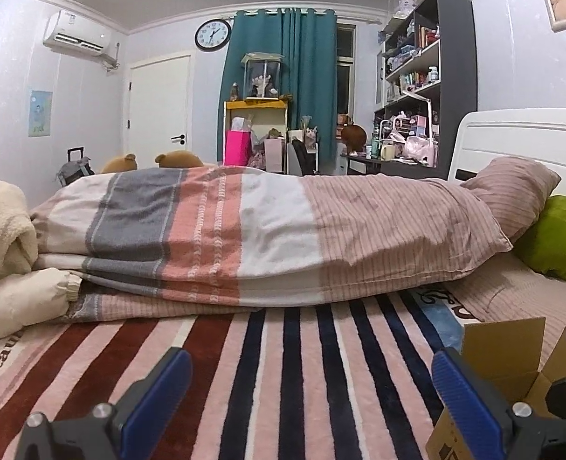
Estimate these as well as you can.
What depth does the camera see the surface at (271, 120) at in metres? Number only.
2.74

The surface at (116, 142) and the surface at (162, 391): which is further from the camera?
surface at (116, 142)

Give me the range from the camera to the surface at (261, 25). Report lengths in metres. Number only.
2.48

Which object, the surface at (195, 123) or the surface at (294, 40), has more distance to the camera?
surface at (195, 123)

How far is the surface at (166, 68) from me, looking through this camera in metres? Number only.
2.72

